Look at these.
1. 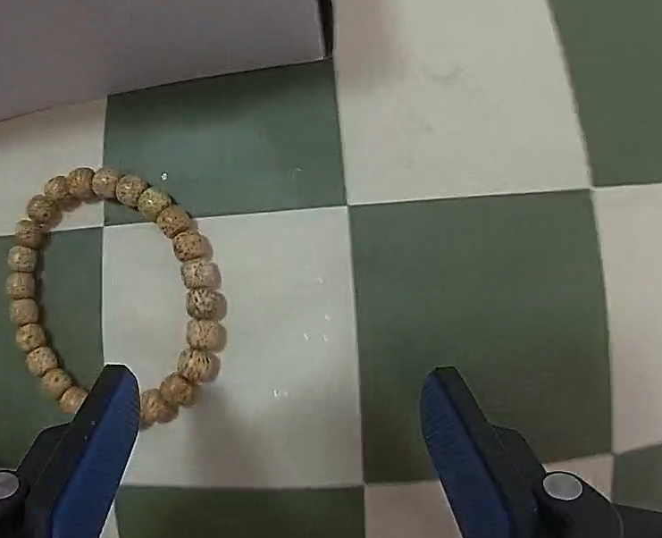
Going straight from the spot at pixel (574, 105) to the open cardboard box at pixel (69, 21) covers 14.5 cm.
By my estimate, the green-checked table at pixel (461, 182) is 15.2 cm from the camera.
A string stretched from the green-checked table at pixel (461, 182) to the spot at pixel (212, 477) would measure 10.8 cm.
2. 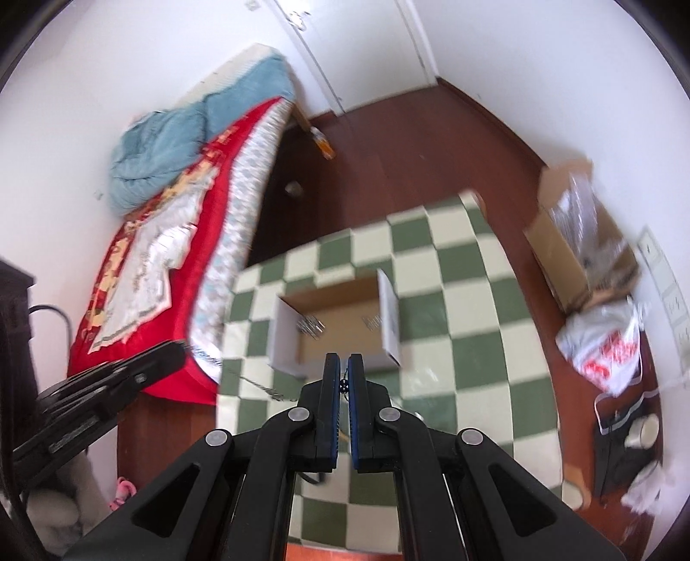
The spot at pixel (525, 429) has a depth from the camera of 24.1 cm.
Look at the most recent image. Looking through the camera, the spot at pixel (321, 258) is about 50.9 cm away.
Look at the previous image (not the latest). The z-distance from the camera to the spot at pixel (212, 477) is 14.5 cm.
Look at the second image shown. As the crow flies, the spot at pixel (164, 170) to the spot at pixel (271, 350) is 174.6 cm.
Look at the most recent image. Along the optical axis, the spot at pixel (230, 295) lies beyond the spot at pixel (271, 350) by 25.1 cm.
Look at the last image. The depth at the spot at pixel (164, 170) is 136.3 cm.
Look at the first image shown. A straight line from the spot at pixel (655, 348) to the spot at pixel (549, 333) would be 3.6 cm long.
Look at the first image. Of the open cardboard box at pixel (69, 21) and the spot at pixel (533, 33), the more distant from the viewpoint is the spot at pixel (533, 33).
